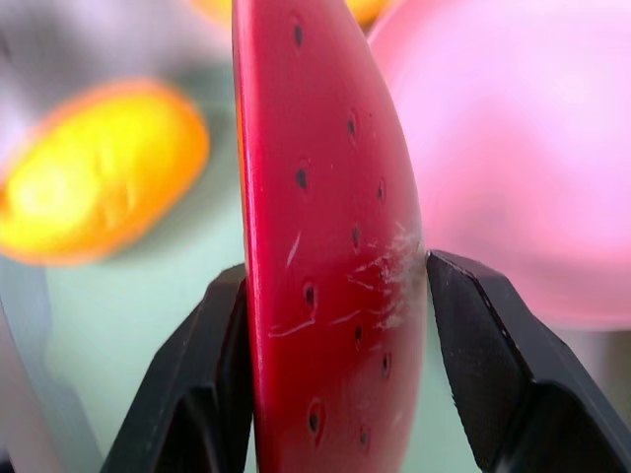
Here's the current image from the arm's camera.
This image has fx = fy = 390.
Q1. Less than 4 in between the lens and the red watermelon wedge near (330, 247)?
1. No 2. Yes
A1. 2.

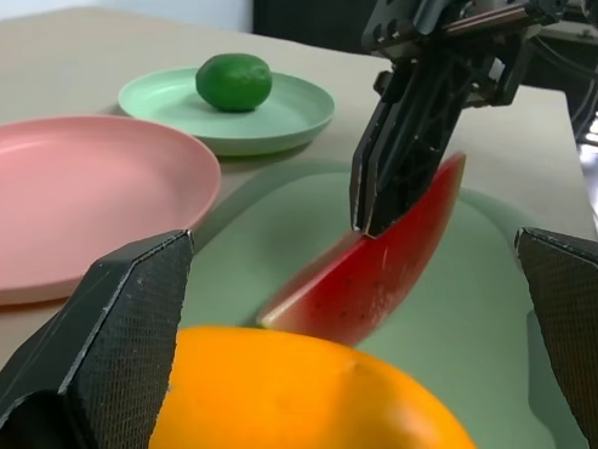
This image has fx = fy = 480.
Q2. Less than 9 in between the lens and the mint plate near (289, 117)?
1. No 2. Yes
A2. 1.

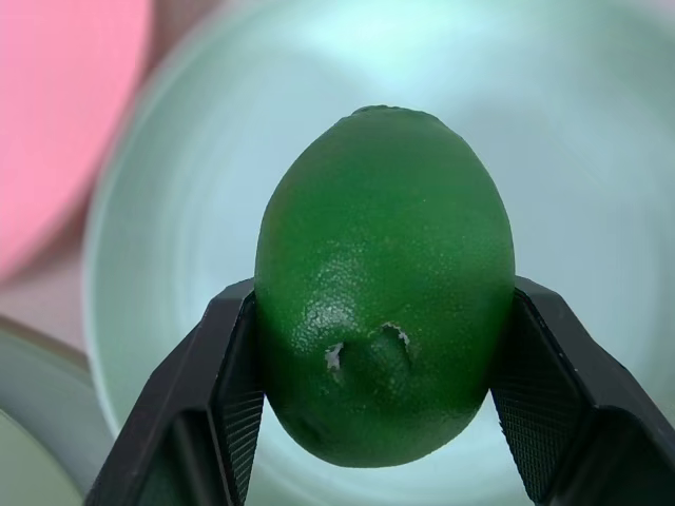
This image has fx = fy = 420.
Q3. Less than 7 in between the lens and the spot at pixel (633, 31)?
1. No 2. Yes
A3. 2.

